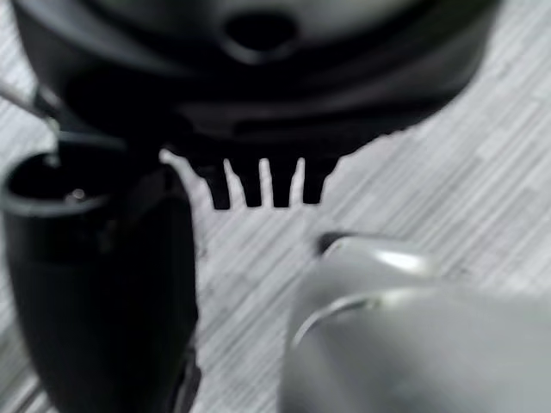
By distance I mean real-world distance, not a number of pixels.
point-to-point distance the spot at pixel <287, 136>–the spot at pixel <61, 390> ... 81 mm
Distance (the spot at pixel <98, 361>, the spot at pixel <538, 243>) ... 727 mm
closer to camera (the spot at pixel <287, 136> vs the spot at pixel <237, 390>) ... The spot at pixel <287, 136>
the spot at pixel <405, 200> depth ... 590 mm
